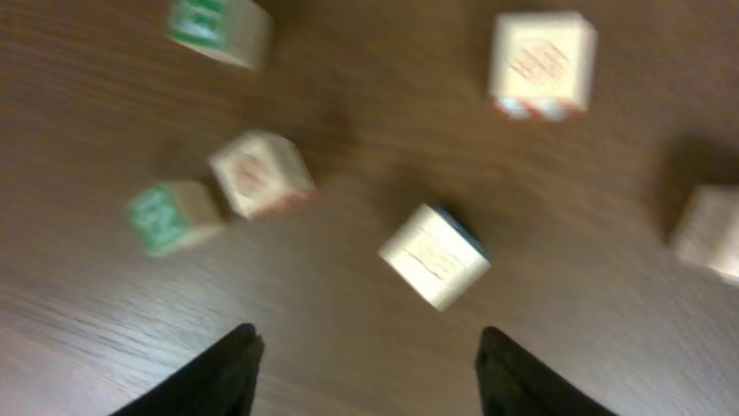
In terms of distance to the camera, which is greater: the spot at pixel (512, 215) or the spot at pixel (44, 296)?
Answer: the spot at pixel (44, 296)
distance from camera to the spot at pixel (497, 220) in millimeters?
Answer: 180 mm
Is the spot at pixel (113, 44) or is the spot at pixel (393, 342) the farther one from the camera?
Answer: the spot at pixel (113, 44)
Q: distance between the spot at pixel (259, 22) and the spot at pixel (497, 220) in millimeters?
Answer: 158 mm
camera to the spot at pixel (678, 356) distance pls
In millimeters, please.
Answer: 163 mm
